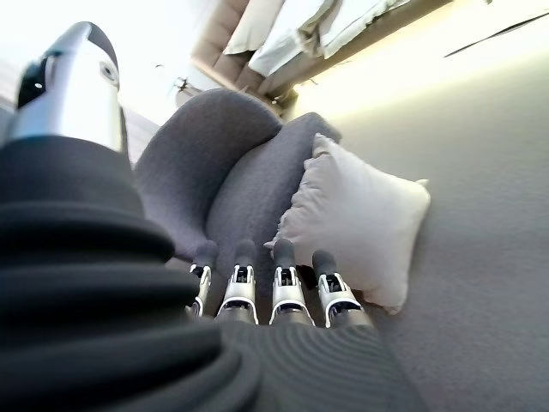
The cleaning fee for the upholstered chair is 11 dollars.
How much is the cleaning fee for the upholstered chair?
11 dollars
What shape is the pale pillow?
The pale pillow is roughly square, with pointed corners.
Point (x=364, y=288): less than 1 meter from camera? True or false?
True
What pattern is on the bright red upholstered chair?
The upholstered chair is not red; it is a plain grey.
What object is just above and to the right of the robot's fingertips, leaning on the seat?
It is a pale, off-white pillow.
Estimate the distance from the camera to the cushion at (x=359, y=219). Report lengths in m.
~0.716 meters
